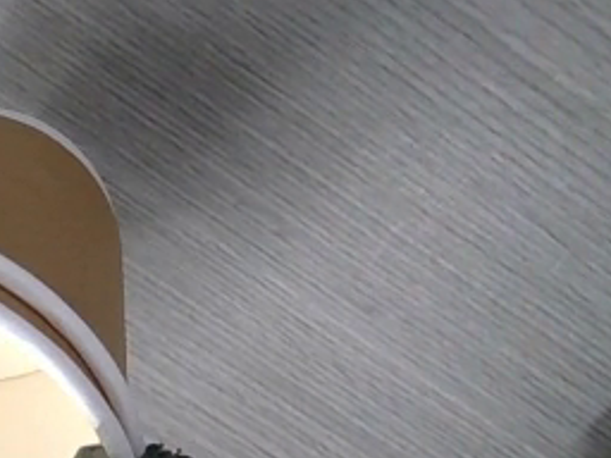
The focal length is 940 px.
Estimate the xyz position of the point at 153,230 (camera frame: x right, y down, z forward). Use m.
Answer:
(-0.042, 0.000, 0.261)

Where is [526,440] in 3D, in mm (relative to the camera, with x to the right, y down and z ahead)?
(64, 62, 280)

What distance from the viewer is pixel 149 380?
278 millimetres

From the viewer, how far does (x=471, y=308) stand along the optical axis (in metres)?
0.27

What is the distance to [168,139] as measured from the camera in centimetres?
25.1

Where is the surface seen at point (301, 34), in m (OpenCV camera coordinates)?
(-0.002, -0.047, 0.241)

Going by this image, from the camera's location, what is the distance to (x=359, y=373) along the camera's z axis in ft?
0.90

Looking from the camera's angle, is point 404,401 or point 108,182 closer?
point 108,182

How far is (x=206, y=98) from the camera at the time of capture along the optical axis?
0.25 metres

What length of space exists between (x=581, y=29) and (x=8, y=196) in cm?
14.9

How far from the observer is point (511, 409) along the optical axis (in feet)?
0.91

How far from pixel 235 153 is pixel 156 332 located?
0.06 meters

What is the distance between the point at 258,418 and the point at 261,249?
55mm

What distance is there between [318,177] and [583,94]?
2.62 inches

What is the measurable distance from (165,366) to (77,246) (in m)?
0.13

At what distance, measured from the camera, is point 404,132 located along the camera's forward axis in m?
0.25

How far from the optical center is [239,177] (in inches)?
10.02

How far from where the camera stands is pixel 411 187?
0.25 metres

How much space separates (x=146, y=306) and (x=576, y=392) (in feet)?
0.41
